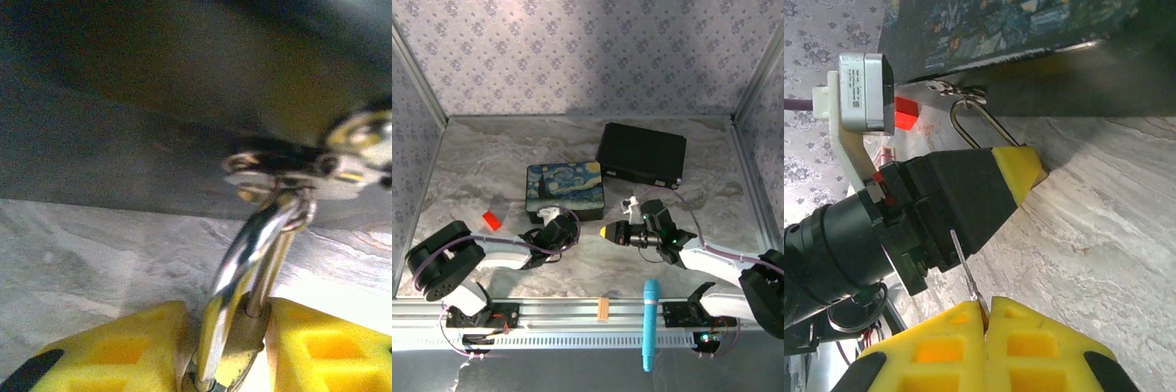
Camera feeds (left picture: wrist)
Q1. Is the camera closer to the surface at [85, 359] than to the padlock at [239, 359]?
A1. Yes

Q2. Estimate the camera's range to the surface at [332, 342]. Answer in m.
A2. 0.069 meters

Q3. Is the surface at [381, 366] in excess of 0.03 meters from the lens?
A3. Yes

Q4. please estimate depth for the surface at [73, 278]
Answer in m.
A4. 0.088 meters

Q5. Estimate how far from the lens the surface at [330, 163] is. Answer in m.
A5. 0.048 meters

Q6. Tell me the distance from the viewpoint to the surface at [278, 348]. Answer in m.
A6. 0.070 meters

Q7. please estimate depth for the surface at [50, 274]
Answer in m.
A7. 0.086 meters

